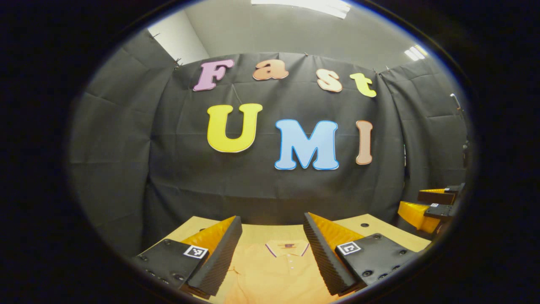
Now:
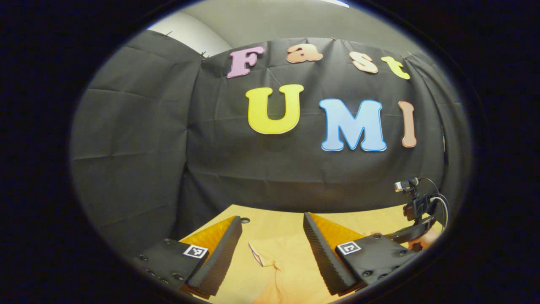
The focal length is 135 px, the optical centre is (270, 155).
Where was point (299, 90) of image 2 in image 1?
[258, 109]
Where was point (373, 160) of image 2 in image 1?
[325, 178]
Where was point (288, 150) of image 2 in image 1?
[242, 168]
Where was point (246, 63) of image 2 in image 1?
[214, 77]
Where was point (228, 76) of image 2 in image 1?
[195, 89]
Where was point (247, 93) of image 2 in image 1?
[209, 110]
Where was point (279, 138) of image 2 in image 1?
[236, 156]
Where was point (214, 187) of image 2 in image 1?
[176, 199]
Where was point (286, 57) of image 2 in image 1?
[253, 73]
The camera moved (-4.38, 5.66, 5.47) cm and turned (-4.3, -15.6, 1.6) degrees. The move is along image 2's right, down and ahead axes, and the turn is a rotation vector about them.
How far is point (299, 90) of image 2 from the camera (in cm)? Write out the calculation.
Match in image 1: (258, 109)
Lens distortion: too large to triangulate
Estimated depth ≈ 69.6 cm
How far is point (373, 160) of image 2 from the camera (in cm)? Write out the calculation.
Match in image 1: (325, 178)
Lens distortion: too large to triangulate
Estimated depth ≈ 58.2 cm
